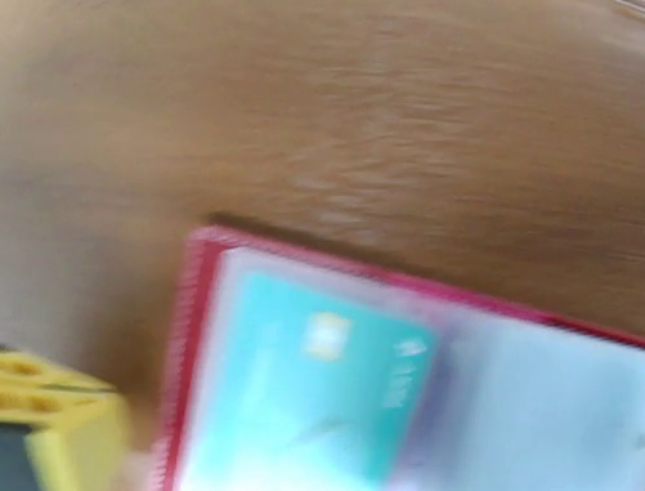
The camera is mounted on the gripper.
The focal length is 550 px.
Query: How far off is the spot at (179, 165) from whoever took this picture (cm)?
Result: 16.8 centimetres
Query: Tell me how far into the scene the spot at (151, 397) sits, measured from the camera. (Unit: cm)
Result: 16.7 centimetres
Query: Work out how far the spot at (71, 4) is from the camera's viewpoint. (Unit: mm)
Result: 186 millimetres
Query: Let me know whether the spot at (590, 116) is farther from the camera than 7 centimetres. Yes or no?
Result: yes
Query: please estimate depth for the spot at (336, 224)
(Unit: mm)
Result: 153 millimetres
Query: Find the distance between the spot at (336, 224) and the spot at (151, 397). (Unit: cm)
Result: 8.3 centimetres
